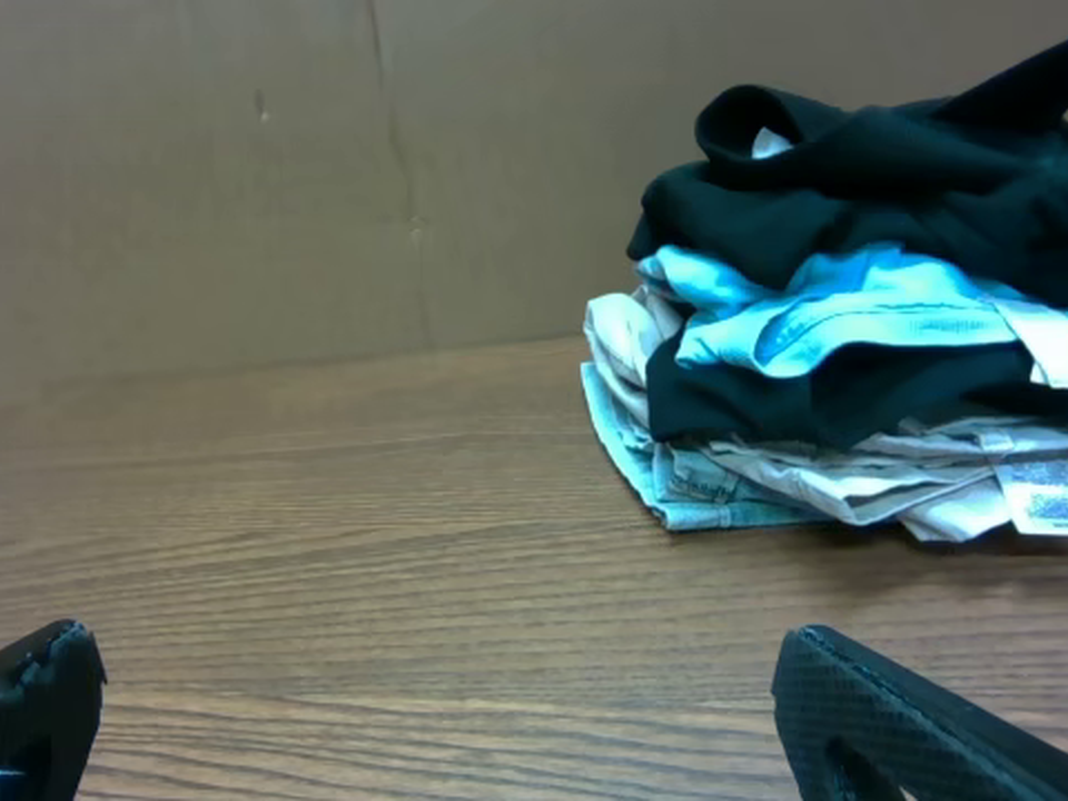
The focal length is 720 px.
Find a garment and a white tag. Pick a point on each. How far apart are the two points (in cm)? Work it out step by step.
Garment: pixel (879, 297), depth ≈ 30.3 cm
White tag: pixel (1049, 488), depth ≈ 30.0 cm
Offset in the image plane ≈ 10.7 cm
Depth offset = 30.3 − 30.0 = 0.3 cm
Distance = √(offset in the image plane² + depth offset²) = √(10.7² + 0.3²) = 10.7 cm
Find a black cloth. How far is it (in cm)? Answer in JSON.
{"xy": [968, 179], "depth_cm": 30.1}
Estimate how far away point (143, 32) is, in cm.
53.9
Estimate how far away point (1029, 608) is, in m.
0.301
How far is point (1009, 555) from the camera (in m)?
0.328
